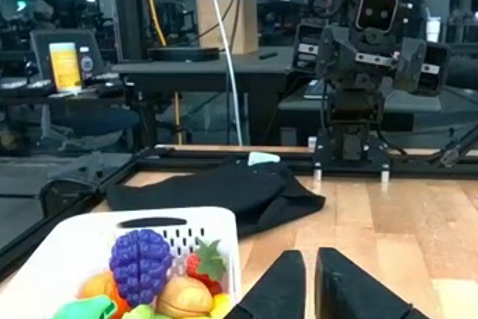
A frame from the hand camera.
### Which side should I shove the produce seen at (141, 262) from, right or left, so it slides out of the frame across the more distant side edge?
Left.

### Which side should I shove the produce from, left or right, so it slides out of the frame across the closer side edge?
Right.

